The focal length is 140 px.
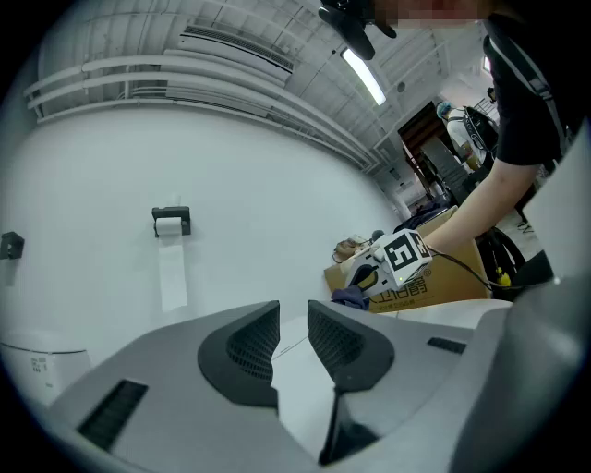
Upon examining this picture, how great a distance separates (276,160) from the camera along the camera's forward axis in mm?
1232

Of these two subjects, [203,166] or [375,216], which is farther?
[375,216]

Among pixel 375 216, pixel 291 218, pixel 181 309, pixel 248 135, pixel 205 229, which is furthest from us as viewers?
pixel 375 216

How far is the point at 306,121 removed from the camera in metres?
1.645

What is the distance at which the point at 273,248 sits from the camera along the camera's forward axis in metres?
0.797

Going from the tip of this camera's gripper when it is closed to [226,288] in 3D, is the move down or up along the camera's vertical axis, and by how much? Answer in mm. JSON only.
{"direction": "down", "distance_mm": 185}

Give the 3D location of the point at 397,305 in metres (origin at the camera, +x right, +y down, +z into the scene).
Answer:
(0.497, 0.342, 0.552)

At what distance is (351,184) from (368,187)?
87.3cm

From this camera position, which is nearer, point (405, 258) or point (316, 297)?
point (405, 258)

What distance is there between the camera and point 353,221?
152.6 cm

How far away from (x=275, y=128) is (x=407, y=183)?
13.156 ft

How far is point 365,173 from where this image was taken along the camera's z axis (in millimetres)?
3165

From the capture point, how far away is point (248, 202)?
84.1 centimetres

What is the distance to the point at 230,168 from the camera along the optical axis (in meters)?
0.880

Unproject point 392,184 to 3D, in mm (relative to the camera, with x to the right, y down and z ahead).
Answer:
(2890, -1534, 3533)

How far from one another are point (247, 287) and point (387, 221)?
2.742 metres

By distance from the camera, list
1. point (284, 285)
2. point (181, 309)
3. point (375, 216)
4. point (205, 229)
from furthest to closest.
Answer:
1. point (375, 216)
2. point (284, 285)
3. point (205, 229)
4. point (181, 309)

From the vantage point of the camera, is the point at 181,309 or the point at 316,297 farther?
the point at 316,297

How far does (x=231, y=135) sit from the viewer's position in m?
1.059

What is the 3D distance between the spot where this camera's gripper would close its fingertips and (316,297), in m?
0.776

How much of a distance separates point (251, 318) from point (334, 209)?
1.422m

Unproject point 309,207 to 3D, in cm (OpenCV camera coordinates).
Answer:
(11.8, -24.1, 116.6)

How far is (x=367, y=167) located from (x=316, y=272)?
330.6 cm

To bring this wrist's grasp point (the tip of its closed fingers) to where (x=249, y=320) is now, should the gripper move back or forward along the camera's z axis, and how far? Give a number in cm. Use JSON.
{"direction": "back", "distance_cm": 3.4}

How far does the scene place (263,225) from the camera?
827 millimetres

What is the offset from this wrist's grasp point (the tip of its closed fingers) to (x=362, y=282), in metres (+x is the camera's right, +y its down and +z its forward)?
(0.159, 0.064, 0.211)

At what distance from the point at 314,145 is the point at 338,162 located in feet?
1.792
